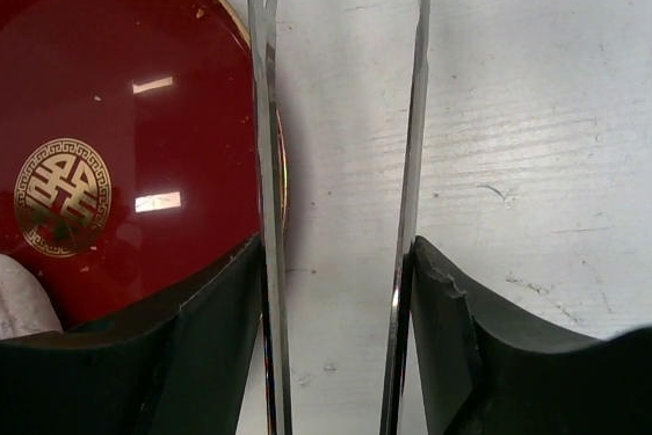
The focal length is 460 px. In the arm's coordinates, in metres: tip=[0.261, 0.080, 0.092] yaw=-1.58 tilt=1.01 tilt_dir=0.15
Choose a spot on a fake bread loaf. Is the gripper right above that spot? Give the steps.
Fake bread loaf: at (20, 311)
Spot straight below the gripper: (382, 246)
Offset right in the image ~ -0.179 m
Offset up in the image ~ -0.034 m
Image right, in the arm's axes = (cos(yaw), sin(yaw)) = (cos(-1.58), sin(-1.58)) = (-0.009, -1.000)
Image up, in the arm's axes = (-sin(yaw), cos(yaw)) = (1.000, -0.009)
Move = offset right * image right + offset up * image up = -0.179 * (-0.009, -1.000) + (-0.034) * (1.000, -0.009) = (-0.032, 0.179) m
New position = tip + move = (0.261, 0.080) + (-0.032, 0.179) = (0.229, 0.259) m
Distance to move = sqrt((-0.032)**2 + 0.179**2) = 0.182 m
Lined up (within 0.02 m)? 0.182 >= 0.02, so no
